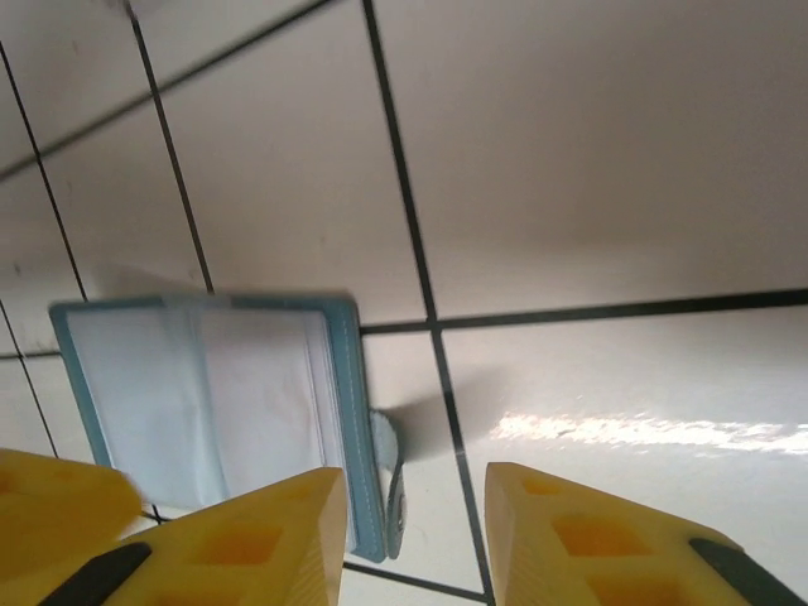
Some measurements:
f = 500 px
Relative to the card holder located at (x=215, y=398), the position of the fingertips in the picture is lower.
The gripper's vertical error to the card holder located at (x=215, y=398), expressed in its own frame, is 0.053 metres down.
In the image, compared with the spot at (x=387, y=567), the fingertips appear higher.
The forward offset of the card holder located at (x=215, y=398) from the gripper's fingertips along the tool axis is 0.100 metres.
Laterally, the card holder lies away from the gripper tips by 0.081 metres left.
